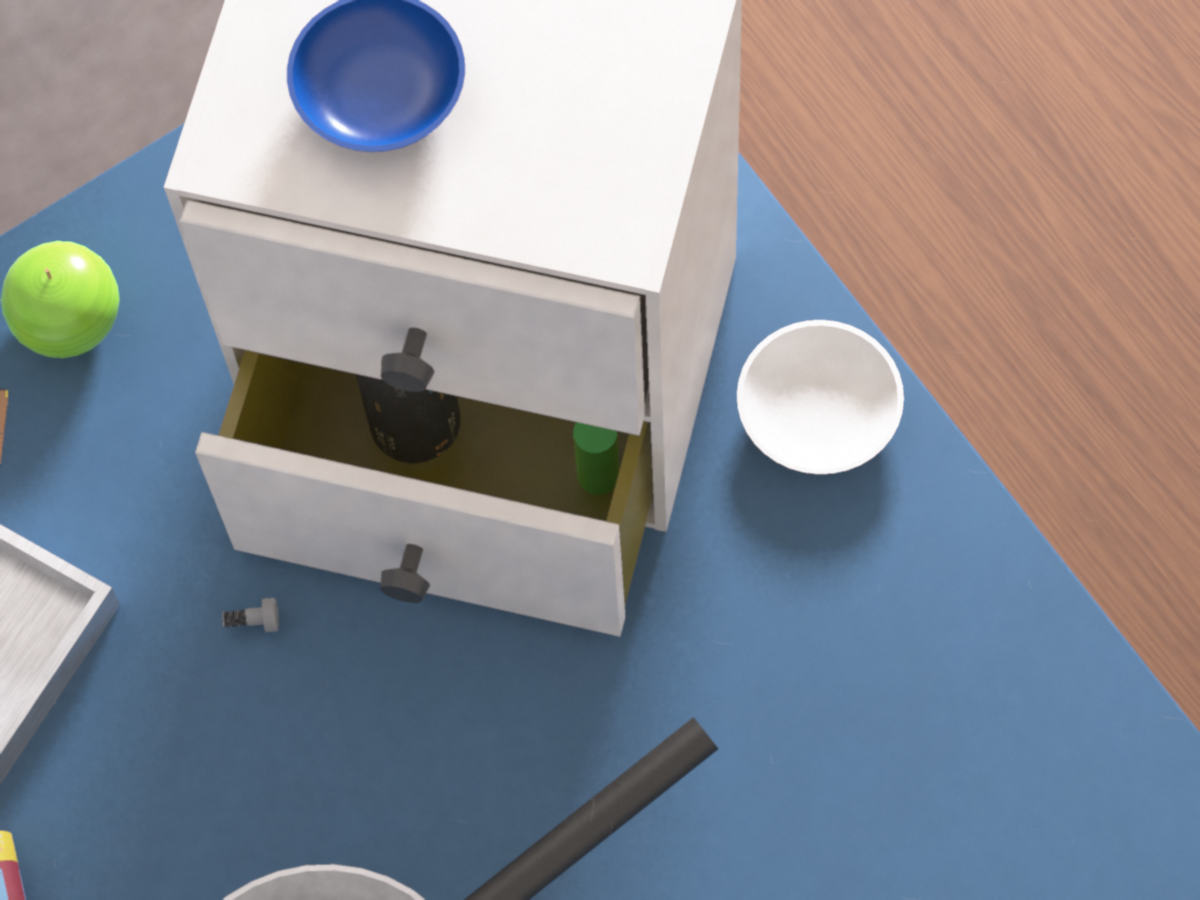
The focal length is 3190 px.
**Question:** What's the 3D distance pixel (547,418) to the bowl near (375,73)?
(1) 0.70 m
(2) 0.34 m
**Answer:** 2

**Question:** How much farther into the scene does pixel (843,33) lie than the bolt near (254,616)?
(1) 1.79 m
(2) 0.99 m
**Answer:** 2

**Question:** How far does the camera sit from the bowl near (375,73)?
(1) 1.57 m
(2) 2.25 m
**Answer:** 1

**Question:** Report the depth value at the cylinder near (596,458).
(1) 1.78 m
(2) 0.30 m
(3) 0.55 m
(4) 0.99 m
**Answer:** 1

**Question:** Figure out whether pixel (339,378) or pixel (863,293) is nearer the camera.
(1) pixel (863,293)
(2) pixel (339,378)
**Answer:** 2

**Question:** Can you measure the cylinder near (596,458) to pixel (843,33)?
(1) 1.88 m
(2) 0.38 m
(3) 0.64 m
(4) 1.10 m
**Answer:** 4

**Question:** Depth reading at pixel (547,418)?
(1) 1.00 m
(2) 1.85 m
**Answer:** 2

